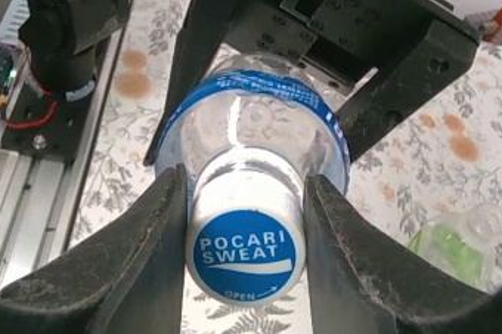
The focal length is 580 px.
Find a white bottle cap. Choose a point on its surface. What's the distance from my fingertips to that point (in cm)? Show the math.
Where the fingertips would meet: at (248, 186), depth ≈ 14.9 cm
White bottle cap: at (244, 232), depth ≈ 13.2 cm
Forward = object depth - fingertip depth = 13.2 - 14.9 = -1.7 cm
Right of the fingertips ≈ -0.1 cm
Down from the fingertips ≈ 0.8 cm
Straight-line distance = sqrt(forward^2 + right^2 + down^2) = sqrt((-1.7)^2 + (-0.1)^2 + 0.8^2) = 1.9 cm
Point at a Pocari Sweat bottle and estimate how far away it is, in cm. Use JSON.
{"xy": [254, 129], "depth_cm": 16.4}
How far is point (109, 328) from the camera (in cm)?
6.5
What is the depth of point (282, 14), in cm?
26.6
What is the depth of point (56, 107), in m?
0.582
